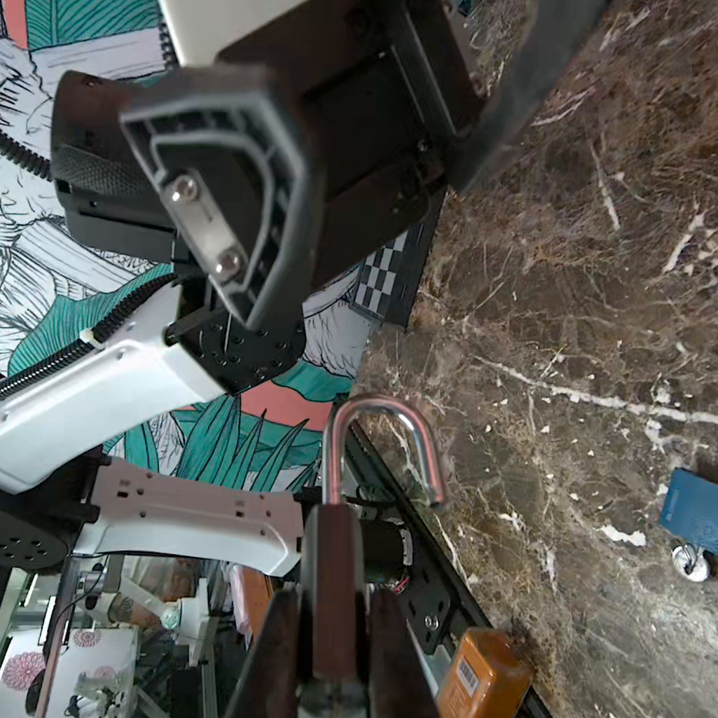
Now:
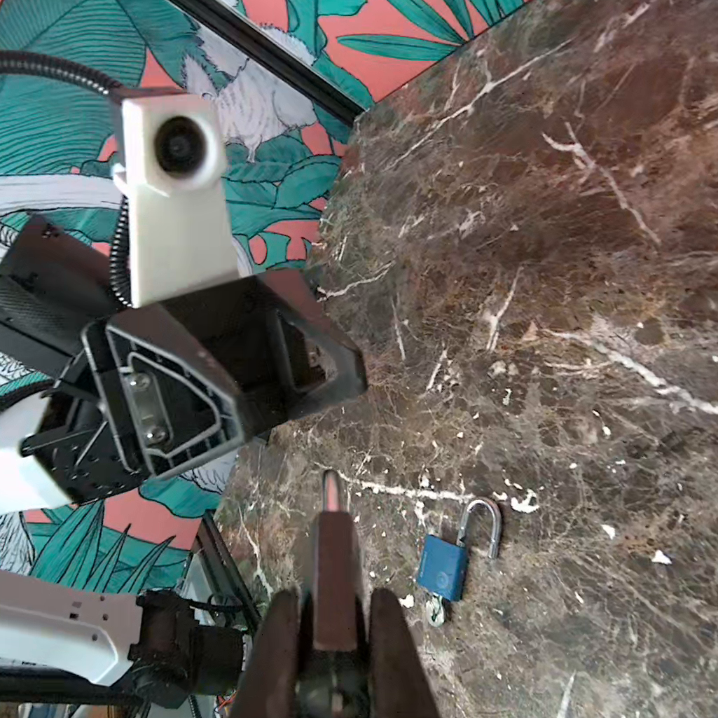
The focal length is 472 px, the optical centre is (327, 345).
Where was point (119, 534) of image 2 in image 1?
[256, 418]
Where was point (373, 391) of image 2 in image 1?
[563, 269]
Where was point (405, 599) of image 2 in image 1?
[630, 536]
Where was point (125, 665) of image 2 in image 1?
[295, 557]
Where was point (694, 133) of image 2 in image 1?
out of view
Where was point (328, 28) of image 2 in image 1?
out of view
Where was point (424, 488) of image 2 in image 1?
[661, 405]
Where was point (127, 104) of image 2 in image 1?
moved
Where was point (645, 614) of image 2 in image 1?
out of view
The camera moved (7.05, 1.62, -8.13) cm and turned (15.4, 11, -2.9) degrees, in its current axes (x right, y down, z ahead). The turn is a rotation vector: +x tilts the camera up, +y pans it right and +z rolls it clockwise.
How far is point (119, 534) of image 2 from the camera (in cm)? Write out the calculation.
Match in image 1: (256, 418)
Lens distortion: small, but non-square pixels can throw off triangulation
Depth ≈ 78.4 cm
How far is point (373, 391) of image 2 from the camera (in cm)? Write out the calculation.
Match in image 1: (563, 269)
Lens distortion: small
With the camera's turn undone = (563, 269) rotated by (-15.4, -11, 2.9) degrees = (458, 407)
Shift in x = 458 - 373 = 85 px
Pixels from centre = 458 - 327 = 131 px
Depth = (focal length × move right - pixels from centre × move ahead) / shift = (472 × 7.05 - 131 × (-8.13)) / 85 = (3327.6 - (-1065.03)) / 85 = 4392.63 / 85 = 51.7 cm
